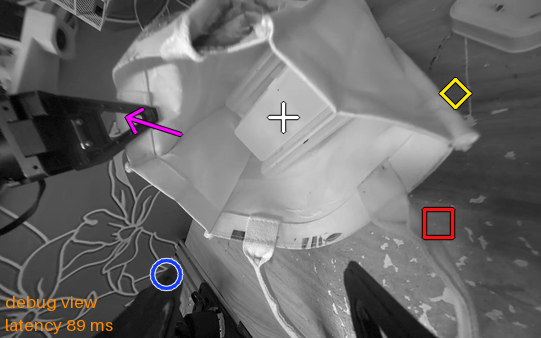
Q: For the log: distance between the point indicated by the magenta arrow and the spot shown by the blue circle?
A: 20.6 centimeters
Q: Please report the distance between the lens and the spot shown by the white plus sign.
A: 24.8 centimeters
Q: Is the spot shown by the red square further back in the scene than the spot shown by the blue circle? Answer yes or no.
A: Yes
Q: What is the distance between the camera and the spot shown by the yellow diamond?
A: 21.3 centimeters
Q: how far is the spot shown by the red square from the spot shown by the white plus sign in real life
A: 19.8 centimeters
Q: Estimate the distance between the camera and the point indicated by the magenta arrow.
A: 22.3 centimeters
